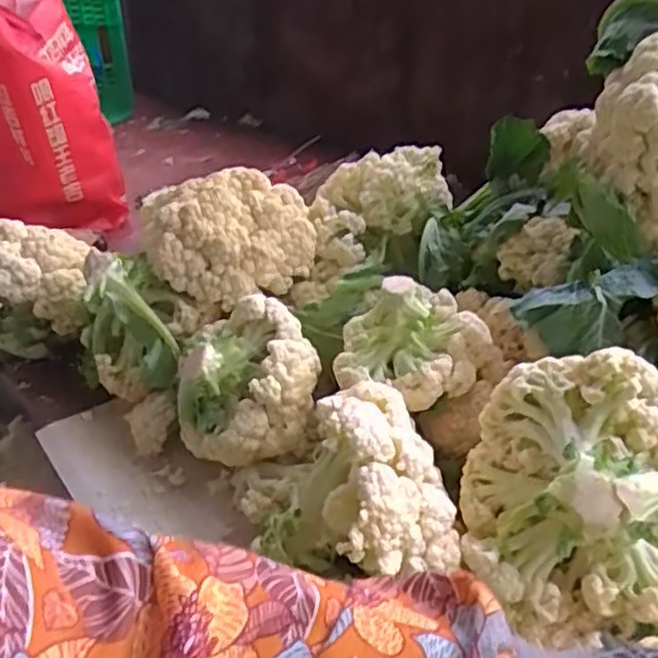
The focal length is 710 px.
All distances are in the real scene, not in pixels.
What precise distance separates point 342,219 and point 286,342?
206 millimetres

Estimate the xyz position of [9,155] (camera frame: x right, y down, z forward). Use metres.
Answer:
(-0.531, -0.286, 1.183)

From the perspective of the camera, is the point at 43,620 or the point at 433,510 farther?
the point at 433,510

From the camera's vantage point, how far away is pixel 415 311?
642 mm

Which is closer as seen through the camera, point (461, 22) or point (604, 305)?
point (604, 305)

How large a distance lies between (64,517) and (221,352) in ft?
1.317

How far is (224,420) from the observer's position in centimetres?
67.6

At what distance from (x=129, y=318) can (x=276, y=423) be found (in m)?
0.234

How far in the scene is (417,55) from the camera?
159.0 cm

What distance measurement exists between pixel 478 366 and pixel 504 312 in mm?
66

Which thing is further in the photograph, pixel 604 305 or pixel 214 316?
pixel 214 316

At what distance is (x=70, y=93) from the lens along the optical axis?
1131 mm

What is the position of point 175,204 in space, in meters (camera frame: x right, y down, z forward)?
(-0.174, -0.139, 0.806)

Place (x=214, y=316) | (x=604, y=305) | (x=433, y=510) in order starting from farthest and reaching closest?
1. (x=214, y=316)
2. (x=604, y=305)
3. (x=433, y=510)

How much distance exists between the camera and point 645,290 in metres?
0.598

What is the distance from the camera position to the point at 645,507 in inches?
19.34

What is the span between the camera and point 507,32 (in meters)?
1.533

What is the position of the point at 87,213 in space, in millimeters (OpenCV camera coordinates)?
(-430, -204, 1267)

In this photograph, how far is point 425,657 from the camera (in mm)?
326

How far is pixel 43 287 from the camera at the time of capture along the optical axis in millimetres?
844

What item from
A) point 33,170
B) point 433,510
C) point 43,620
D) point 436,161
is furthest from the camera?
point 33,170

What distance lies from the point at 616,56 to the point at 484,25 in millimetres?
880

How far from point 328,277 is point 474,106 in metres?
1.017
